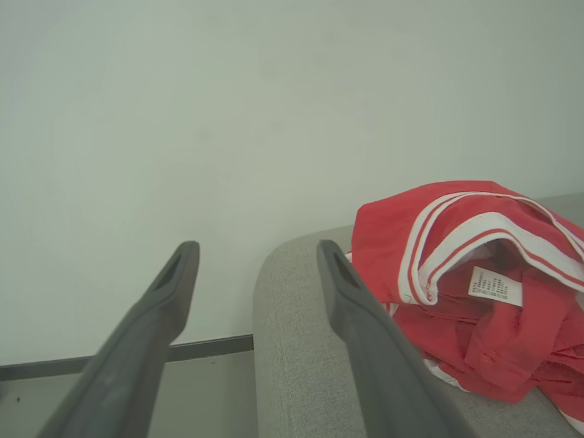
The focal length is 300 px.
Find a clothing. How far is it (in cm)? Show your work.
Position in the image: (488, 286)
Opposite edges: (481, 394), (550, 212)
Span in the image = √((550 - 481)² + (394 - 212)²) = 195 px
Physical span ≈ 13.5 cm
Depth = focal length × physical span / span in the image = 300 × 13.5 / 195 = 20.8 cm
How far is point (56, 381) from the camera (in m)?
0.70
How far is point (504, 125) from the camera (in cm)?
47.5
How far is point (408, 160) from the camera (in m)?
0.50
